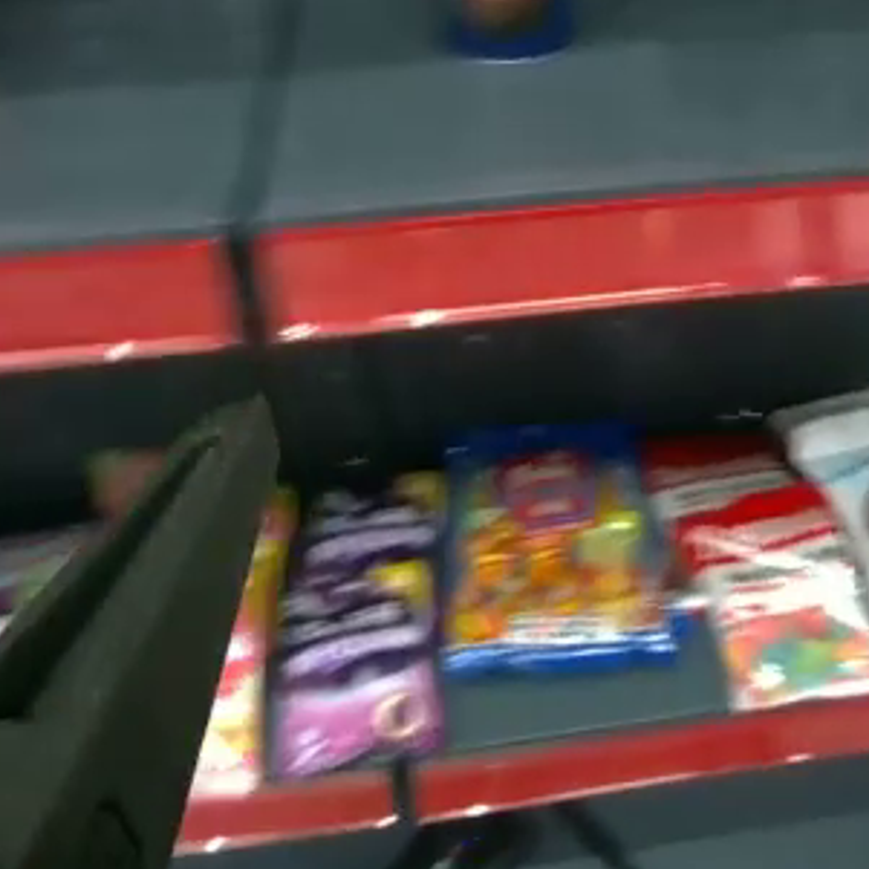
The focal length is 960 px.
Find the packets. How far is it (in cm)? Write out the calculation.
Pixel: (552, 564)
Edge pixels: (445, 556), (672, 543)
Size in pixels = sqrt((672 - 445)**2 + (556 - 543)**2) = 227 px
Physical size ~ 17.2 cm
Distance from the camera = focal length * physical size / size in pixels = 960 * 17.2 / 227 = 72.7 cm
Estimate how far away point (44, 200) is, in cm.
36.5
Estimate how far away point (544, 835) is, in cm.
96.5
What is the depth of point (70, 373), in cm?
72.6
